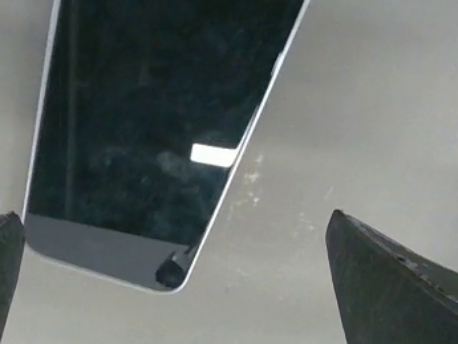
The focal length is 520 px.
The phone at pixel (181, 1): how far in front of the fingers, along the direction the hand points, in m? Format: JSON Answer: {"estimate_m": 0.057}
